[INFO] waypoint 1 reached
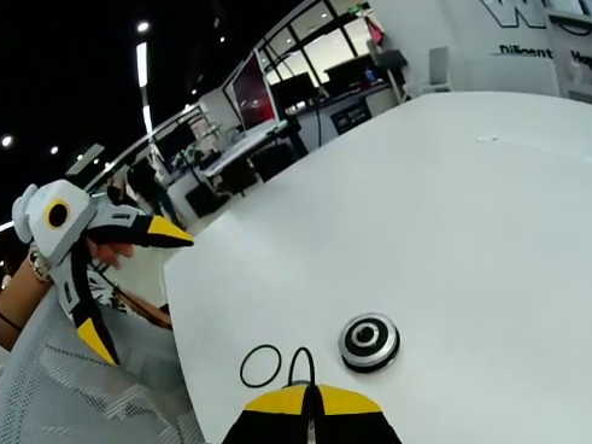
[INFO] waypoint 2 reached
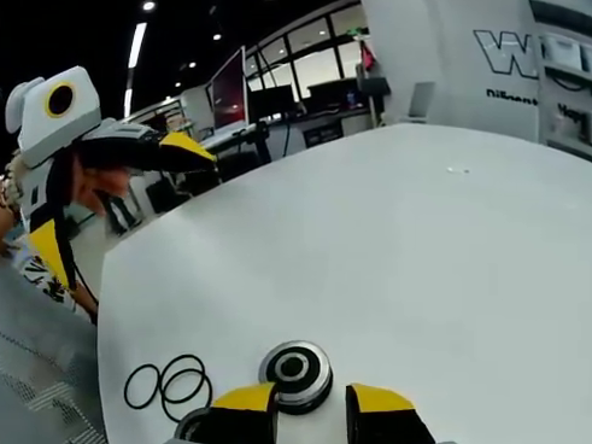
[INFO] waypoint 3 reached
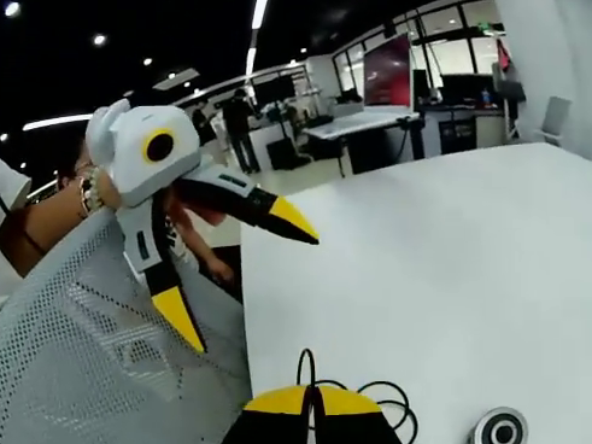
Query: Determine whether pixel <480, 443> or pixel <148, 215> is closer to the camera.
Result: It looks like pixel <480, 443> is nearer.
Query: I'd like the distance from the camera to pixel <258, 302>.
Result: Close to 10.9 inches.
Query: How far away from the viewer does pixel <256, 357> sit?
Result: 8.2 inches from the camera.
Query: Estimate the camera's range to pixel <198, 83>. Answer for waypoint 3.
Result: It's roughly 178.9 inches from the lens.
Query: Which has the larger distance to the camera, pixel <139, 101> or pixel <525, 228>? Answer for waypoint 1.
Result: It would be pixel <139, 101>.
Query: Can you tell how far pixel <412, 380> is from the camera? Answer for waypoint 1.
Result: Its depth is about 5.0 inches.
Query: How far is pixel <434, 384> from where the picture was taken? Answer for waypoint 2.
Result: Looks like 4.2 inches.
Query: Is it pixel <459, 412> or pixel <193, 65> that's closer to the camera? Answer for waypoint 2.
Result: Pixel <459, 412> is the nearer one.
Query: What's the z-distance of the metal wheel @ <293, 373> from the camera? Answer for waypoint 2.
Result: Looks like 4.7 inches.
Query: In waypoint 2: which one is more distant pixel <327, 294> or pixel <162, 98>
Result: Pixel <162, 98> is farther.
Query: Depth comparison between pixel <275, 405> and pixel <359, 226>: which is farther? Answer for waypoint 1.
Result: Pixel <359, 226>, I'd say.
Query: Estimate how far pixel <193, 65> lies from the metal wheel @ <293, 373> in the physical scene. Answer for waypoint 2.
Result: 206.4 inches or so.
